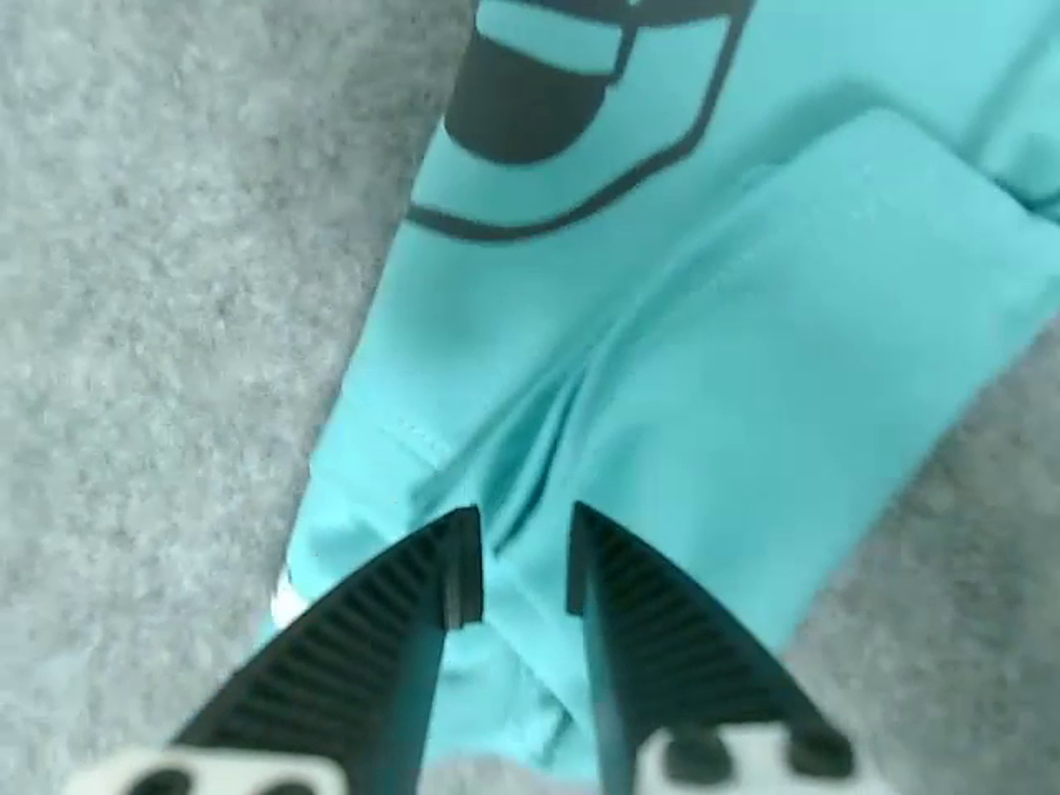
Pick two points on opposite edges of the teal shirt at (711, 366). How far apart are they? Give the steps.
True size: about 11.9 cm
Opposite edges: (391, 250), (931, 447)
Size in the image = sqrt((931 - 391)^2 + (447 - 250)^2) = 575 px
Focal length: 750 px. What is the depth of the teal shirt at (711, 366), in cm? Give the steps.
Distance = focal length * true size / size in the image = 750 * 11.9 / 575 = 15.5 cm
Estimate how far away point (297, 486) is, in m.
0.187
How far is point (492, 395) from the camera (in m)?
0.157
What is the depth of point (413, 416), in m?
0.158
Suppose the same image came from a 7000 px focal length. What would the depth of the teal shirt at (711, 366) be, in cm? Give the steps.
Distance = focal length * true size / size in the image = 7000 * 11.9 / 575 = 144.9 cm
